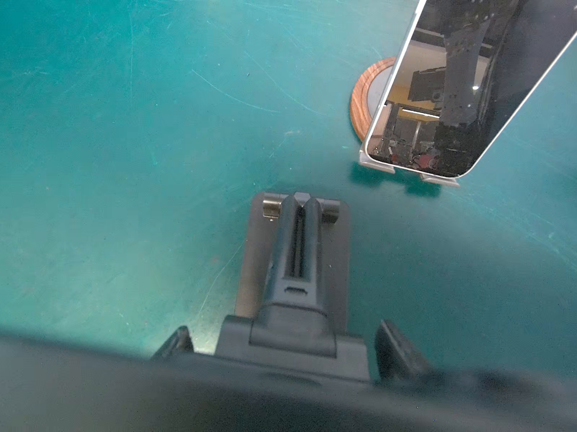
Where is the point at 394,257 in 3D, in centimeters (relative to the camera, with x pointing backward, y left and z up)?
(-17.5, -7.4, -2.7)

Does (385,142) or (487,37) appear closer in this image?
(487,37)

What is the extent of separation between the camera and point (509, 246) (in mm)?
181

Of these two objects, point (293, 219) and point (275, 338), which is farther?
point (293, 219)

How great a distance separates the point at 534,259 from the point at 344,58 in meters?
0.21

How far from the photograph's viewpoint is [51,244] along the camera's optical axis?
0.17 metres

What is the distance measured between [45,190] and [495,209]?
0.34 metres

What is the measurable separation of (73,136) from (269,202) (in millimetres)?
175

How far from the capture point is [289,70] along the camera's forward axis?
213mm

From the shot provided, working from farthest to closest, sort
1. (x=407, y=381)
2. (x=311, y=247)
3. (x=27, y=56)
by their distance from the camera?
1. (x=27, y=56)
2. (x=311, y=247)
3. (x=407, y=381)

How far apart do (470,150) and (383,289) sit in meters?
0.10

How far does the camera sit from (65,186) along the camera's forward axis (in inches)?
6.99

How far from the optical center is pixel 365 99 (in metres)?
0.18

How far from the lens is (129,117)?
7.66 inches

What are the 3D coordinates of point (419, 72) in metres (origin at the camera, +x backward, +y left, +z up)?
(-0.134, -0.071, 0.074)

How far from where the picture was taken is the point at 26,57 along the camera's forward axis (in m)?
0.20

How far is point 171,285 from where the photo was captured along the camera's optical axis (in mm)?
164

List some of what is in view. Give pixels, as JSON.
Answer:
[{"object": "dark folding stand", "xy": [298, 239]}]
